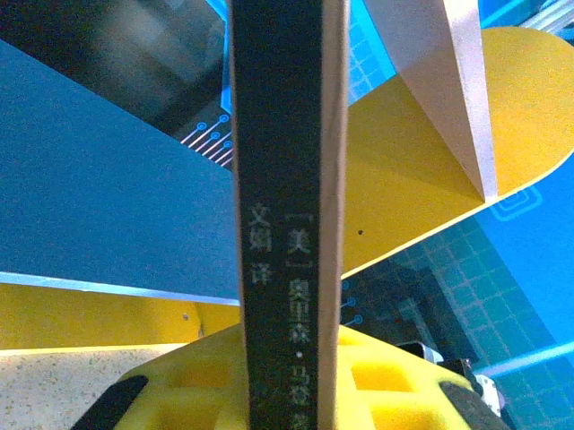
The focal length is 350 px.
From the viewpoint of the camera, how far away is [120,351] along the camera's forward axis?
38.0 cm

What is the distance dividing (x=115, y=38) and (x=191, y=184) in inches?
9.79

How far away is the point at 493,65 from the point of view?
37.3cm

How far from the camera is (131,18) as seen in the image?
45.2cm

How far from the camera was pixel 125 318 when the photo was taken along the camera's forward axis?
0.394 m

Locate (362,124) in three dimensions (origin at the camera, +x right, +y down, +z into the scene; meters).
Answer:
(0.095, -0.113, 0.439)

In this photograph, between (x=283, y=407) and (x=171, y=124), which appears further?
(x=171, y=124)

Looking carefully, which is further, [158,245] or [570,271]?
[570,271]

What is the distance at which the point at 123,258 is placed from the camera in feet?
0.877

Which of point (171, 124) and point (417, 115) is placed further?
point (171, 124)

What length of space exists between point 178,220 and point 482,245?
1.722 feet

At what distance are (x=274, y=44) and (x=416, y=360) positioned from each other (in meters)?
0.063

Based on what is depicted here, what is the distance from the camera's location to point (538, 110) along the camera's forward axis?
34.0cm

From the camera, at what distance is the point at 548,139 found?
1.080 ft

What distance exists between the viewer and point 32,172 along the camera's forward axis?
23.8 cm

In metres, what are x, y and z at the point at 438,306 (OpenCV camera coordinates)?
(0.271, 0.165, 0.622)

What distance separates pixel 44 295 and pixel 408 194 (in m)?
0.385

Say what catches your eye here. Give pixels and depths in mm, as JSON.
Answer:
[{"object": "yellow side panel", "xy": [538, 107], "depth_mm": 340}]
